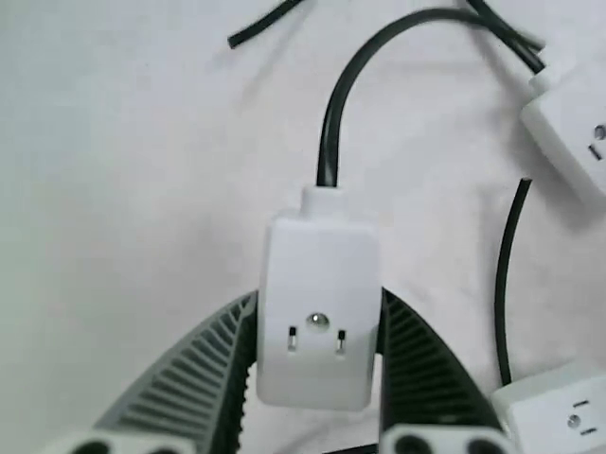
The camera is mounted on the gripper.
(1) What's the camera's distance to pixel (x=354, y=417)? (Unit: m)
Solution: 0.222 meters.
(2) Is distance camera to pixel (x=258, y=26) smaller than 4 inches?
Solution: No.
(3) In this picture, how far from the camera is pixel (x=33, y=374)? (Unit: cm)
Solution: 27.5 centimeters.
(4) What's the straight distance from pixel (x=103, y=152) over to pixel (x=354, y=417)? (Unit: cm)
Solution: 19.4 centimeters.
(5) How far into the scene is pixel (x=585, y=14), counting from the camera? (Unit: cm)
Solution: 17.0 centimeters.
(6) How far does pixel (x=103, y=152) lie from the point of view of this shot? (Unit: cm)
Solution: 23.4 centimeters.
